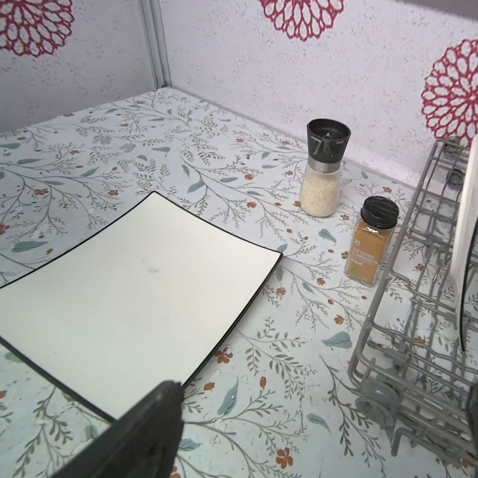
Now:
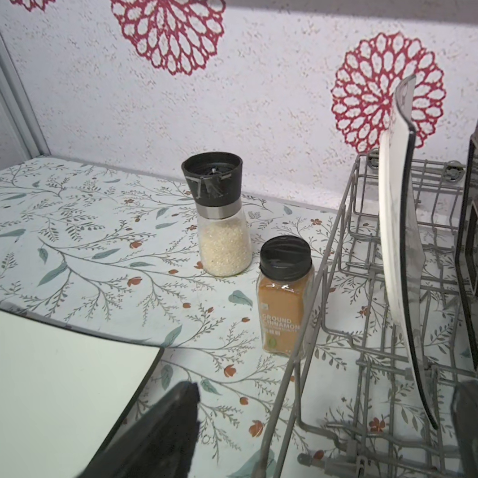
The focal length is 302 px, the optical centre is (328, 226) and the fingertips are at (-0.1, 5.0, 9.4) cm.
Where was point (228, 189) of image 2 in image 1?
[337, 152]
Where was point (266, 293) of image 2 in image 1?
[361, 234]
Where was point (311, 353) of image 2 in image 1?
[385, 284]
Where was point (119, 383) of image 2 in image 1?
[255, 269]
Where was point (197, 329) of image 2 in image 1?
[297, 249]
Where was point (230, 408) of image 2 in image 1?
[321, 304]
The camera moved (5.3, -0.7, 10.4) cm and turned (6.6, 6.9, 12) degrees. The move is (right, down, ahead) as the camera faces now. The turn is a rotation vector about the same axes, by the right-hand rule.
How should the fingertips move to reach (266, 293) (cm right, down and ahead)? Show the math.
Same point in image 1: (361, 234)
Lens distortion: small
Corrected for the turn = (361, 234) rotated by (-6.6, -6.9, -12) degrees = (329, 265)
Parallax in x = 329 - 266 = 63 px
Pixels from centre = 329 - 328 = 1 px
Depth = (focal length · move right - pixels from centre · move ahead) / parallax = (302 · 5.3 - 1 · 10.4) / 63 = (1600.6 - 10.4) / 63 = 1590.2 / 63 = 25.2 cm
Right of the camera ≈ -5.1 cm
Down from the camera ≈ 5.2 cm
From the fingertips = (right, down, depth) - fingertips = (-5.1, 5.2, 25.2) - (-0.1, 5.0, 9.4) = (-5.0, 0.2, 15.8) cm
Would the fingertips close on that exact spot? no
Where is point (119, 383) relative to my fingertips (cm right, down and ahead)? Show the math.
Same point in image 1: (255, 269)
Lens distortion: small
Corrected for the turn = (255, 269) rotated by (-6.6, -6.9, -12) degrees = (228, 327)
Parallax in x = 228 - 119 = 109 px
Pixels from centre = 228 - 328 = -100 px
Depth = (focal length · move right - pixels from centre · move ahead) / parallax = (302 · 5.3 - (-100) · 10.4) / 109 = (1600.6 - (-1040)) / 109 = 2640.6 / 109 = 24.2 cm
Right of the camera ≈ -16.8 cm
Down from the camera ≈ 11.8 cm
From the fingertips = (right, down, depth) - fingertips = (-16.8, 11.8, 24.2) - (-0.1, 5.0, 9.4) = (-16.7, 6.8, 14.8) cm
Would the fingertips close on that exact spot? no
